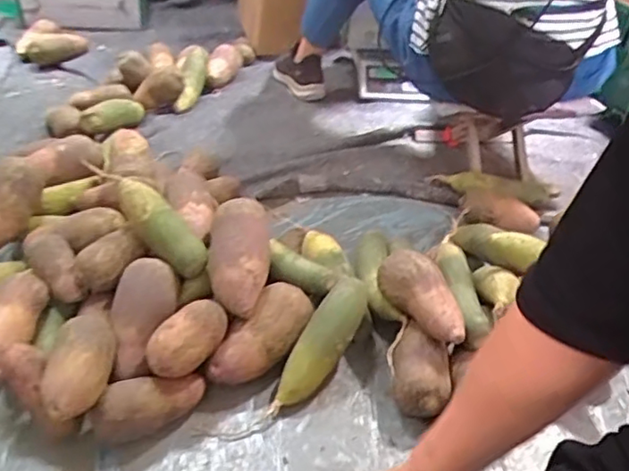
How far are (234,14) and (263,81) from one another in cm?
52.7

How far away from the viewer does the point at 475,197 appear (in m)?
1.128

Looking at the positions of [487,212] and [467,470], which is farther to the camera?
[487,212]

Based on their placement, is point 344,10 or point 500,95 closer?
point 500,95

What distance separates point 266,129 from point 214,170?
24.2 centimetres

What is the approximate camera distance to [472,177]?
121.3 centimetres

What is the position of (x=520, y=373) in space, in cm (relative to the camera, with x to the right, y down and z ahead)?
(14.6, 9.8, 42.4)

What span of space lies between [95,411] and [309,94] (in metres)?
1.054

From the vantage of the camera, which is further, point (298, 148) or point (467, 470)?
point (298, 148)

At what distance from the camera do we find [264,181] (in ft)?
3.993

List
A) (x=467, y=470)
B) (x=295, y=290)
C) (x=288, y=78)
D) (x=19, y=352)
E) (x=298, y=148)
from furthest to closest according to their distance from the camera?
(x=288, y=78) → (x=298, y=148) → (x=295, y=290) → (x=19, y=352) → (x=467, y=470)

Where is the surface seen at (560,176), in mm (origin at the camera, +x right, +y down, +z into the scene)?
(536, -129, 1298)

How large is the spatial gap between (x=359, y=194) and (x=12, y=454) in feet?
2.407

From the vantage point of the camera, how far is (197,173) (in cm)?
105.8

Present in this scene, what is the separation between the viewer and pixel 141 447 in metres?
0.721

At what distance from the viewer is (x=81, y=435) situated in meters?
0.734

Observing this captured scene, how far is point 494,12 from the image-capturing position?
98.5cm

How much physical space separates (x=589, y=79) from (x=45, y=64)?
1.378 metres

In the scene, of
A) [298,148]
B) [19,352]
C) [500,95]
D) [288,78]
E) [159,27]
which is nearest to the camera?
[19,352]

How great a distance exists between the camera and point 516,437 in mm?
442

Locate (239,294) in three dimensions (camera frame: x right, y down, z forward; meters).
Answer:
(-0.098, 0.077, 0.790)

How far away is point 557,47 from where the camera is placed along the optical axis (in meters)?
1.031

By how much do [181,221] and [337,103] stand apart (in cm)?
82.3
